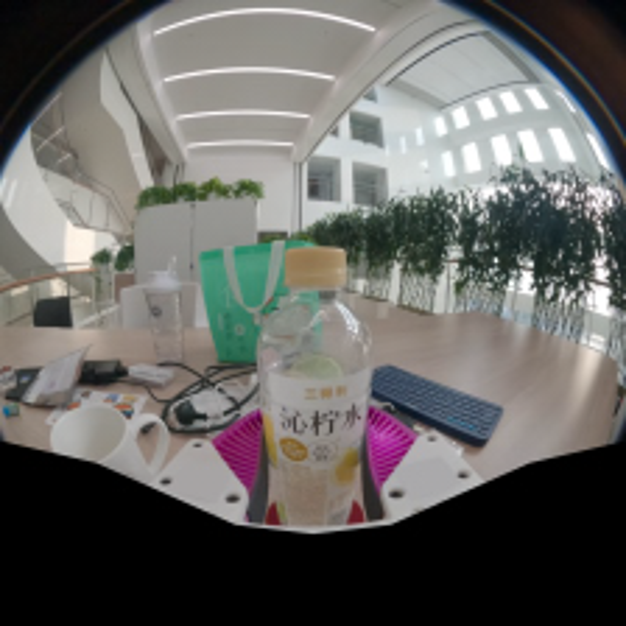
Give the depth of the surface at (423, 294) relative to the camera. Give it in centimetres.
Approximately 268.1 centimetres.

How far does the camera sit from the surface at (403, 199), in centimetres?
Around 275.2 centimetres.

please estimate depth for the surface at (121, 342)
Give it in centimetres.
54.9 centimetres or so.

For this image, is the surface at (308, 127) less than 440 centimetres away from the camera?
no

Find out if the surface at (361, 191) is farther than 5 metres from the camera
yes

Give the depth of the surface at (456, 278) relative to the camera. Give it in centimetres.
I'd estimate 223.1 centimetres.

